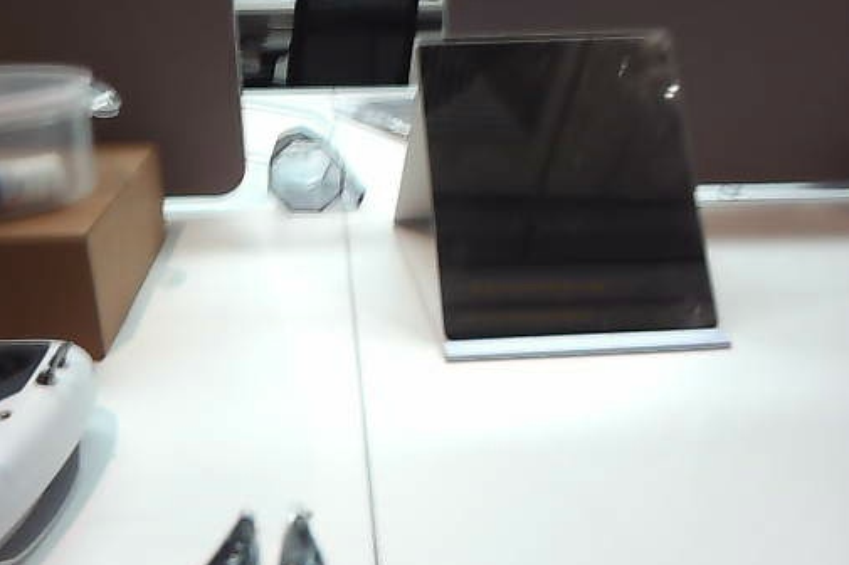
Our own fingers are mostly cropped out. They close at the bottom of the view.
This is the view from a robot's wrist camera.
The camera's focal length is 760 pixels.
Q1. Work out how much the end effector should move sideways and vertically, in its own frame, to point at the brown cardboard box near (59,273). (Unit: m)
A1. left by 0.181, down by 0.178

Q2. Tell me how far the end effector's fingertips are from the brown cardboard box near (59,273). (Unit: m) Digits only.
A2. 0.437

